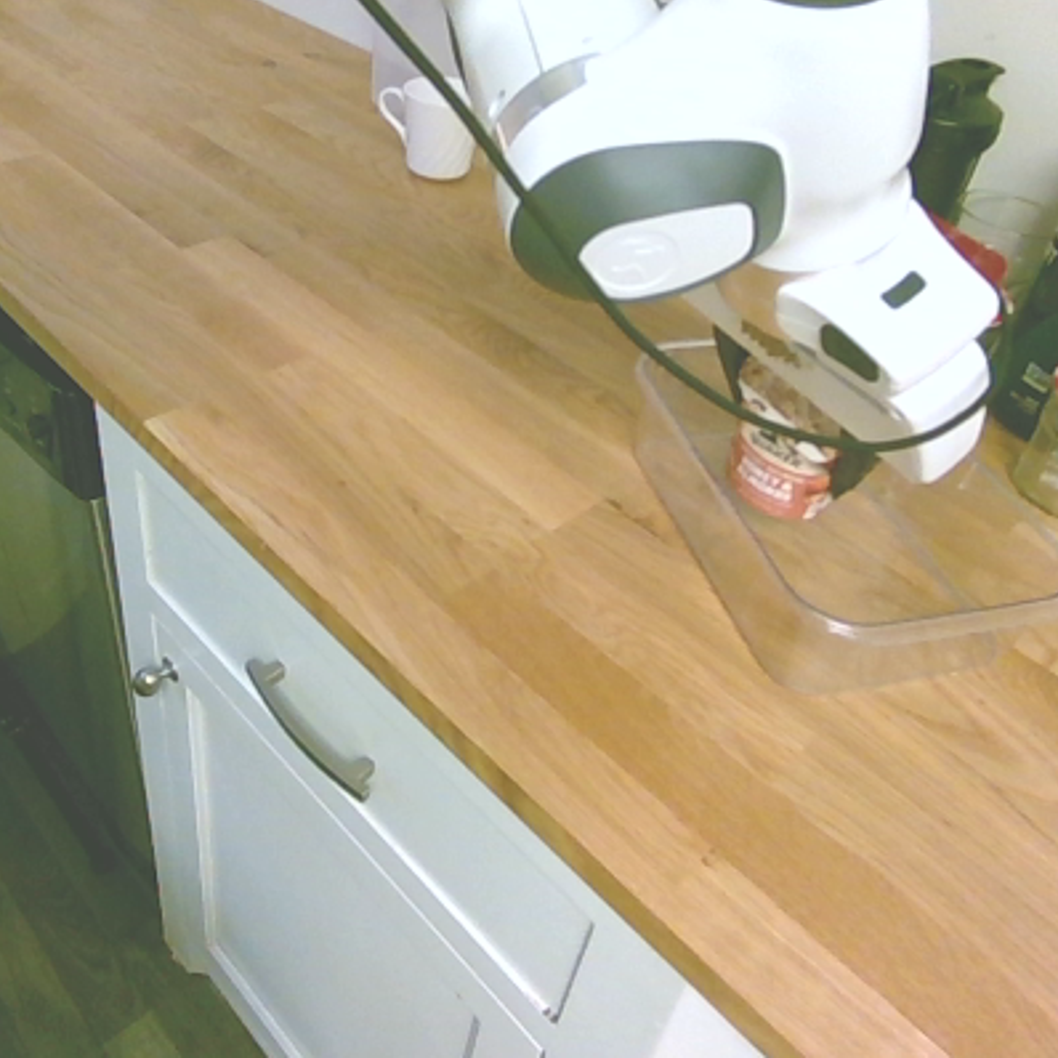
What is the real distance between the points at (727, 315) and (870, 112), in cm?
20.0
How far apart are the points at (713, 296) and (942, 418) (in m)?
0.15
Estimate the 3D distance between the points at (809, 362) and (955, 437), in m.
0.08
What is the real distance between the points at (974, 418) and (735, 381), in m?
0.17
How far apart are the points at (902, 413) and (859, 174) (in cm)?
11.9
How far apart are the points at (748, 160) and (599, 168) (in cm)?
5.5
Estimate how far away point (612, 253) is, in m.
0.41
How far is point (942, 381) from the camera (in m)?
0.46
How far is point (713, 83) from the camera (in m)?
0.38
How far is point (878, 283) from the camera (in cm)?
45.6
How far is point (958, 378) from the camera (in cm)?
46.5
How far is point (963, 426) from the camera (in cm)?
48.0
